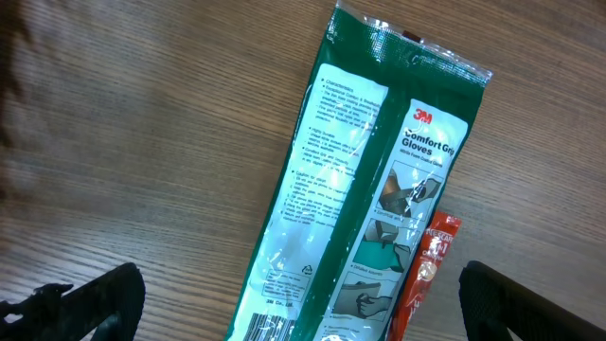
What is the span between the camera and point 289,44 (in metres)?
0.22

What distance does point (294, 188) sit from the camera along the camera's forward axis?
22.9 cm

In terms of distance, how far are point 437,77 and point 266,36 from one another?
13.1 centimetres

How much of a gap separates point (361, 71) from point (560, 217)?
0.23 metres

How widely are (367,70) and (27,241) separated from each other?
278 mm

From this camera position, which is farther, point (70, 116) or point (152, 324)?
point (152, 324)

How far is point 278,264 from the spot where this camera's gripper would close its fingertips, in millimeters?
149

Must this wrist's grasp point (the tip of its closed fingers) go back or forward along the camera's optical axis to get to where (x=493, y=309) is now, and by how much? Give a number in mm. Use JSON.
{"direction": "back", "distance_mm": 19}

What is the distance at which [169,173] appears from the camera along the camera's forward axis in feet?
0.75

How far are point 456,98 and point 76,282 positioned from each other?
325 mm

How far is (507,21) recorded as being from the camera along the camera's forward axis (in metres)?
0.24

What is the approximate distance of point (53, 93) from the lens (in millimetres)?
209

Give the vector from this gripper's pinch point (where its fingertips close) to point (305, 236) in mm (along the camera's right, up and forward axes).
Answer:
(3, -16, 142)

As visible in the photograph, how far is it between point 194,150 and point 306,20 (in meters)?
0.12

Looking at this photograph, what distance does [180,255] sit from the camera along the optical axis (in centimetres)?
24.0

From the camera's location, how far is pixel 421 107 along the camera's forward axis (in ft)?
0.75

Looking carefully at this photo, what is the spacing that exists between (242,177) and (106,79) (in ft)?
0.38

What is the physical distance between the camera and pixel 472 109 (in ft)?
0.79

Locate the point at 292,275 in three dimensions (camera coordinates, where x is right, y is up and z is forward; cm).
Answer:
(-0.9, -8.1, 24.1)

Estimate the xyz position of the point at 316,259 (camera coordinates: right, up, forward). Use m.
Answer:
(0.011, -0.068, 0.241)

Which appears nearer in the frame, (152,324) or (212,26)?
(212,26)

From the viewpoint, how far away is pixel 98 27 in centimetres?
20.6

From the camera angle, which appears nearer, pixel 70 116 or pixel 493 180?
pixel 70 116

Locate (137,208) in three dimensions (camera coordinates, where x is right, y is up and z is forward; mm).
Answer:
(-124, -28, 230)

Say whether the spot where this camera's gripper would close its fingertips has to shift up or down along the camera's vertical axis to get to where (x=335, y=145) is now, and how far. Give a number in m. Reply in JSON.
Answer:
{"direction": "up", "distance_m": 0.053}
